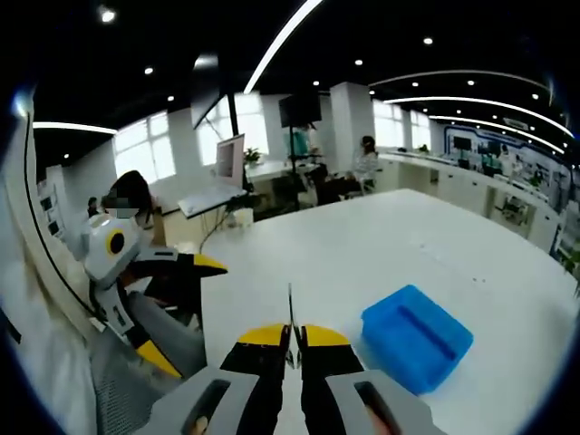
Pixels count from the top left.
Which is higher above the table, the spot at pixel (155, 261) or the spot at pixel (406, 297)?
The spot at pixel (155, 261).

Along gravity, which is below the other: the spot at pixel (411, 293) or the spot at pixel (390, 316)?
The spot at pixel (390, 316).

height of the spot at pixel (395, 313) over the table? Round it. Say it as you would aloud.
Zero centimetres.

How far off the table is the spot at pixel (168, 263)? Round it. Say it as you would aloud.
Eighteen centimetres.

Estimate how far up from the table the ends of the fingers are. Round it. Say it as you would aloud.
Seventeen centimetres.

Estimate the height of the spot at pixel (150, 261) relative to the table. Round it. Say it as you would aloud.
Nineteen centimetres.

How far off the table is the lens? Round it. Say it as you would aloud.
Twenty-eight centimetres.

